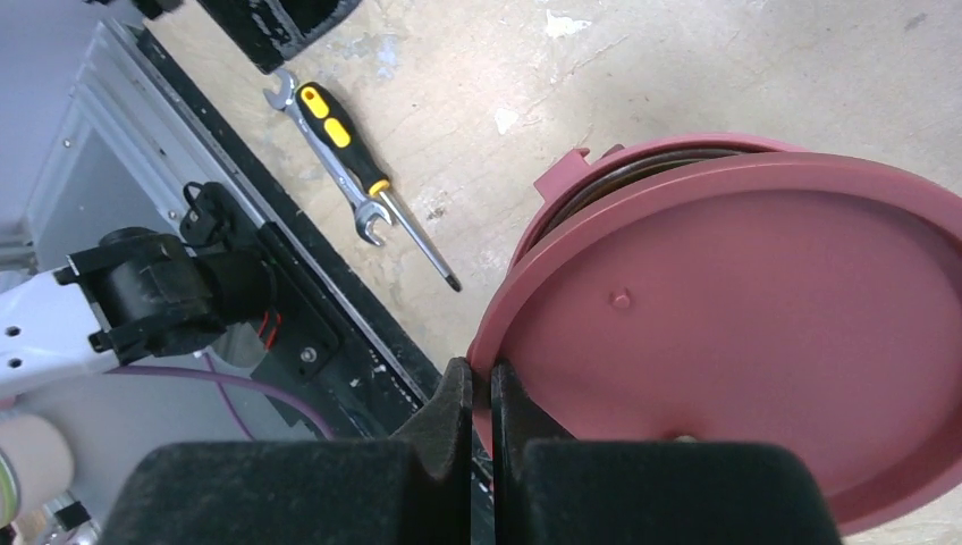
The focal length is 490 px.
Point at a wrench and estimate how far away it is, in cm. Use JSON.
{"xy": [369, 209], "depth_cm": 39.9}
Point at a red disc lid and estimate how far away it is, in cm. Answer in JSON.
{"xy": [733, 309], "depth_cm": 13.7}
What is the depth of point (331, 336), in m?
0.432
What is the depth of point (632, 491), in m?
0.032
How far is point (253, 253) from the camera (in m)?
0.439
